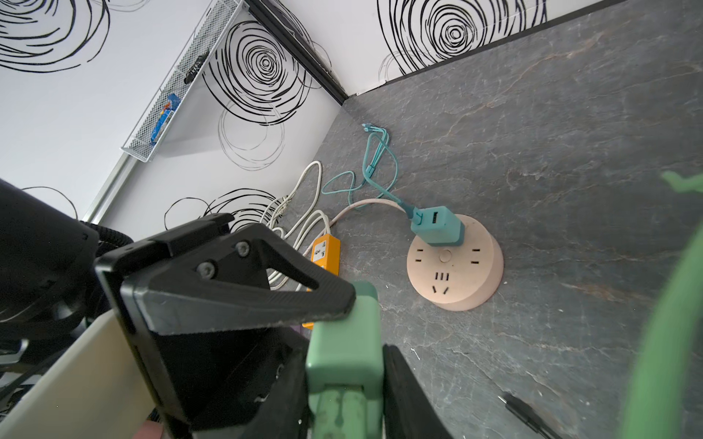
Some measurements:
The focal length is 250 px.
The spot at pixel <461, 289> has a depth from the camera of 25.0 centimetres.
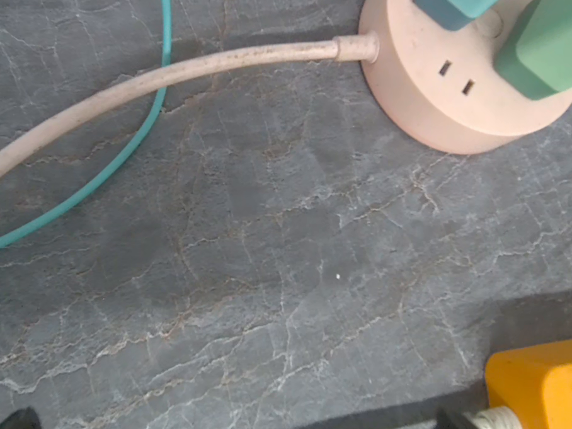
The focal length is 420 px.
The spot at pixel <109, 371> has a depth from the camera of 16.5 centimetres.
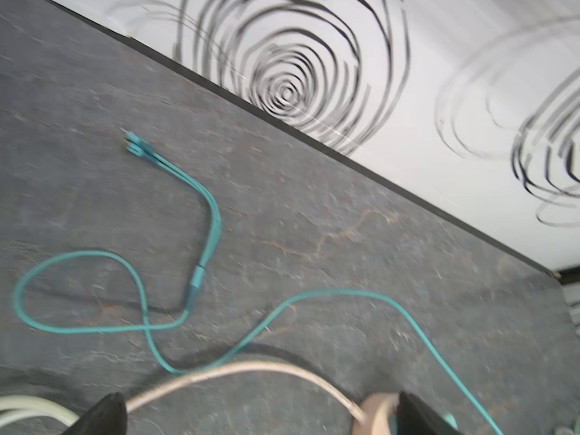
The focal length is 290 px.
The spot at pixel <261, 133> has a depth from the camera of 41.0 centimetres.
